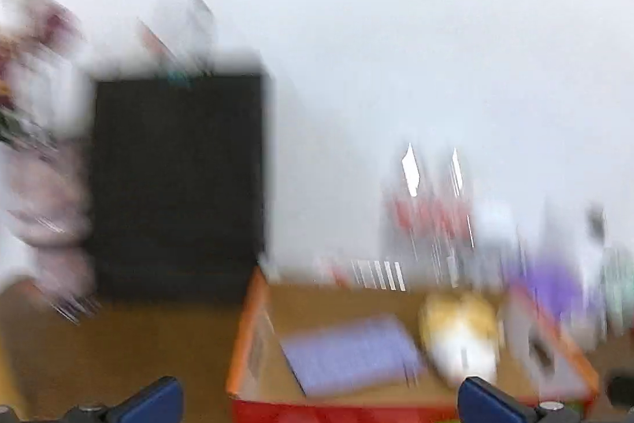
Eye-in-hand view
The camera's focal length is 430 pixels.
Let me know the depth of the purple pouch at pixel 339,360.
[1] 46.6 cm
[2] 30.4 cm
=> 1
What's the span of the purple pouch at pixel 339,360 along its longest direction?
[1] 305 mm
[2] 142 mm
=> 2
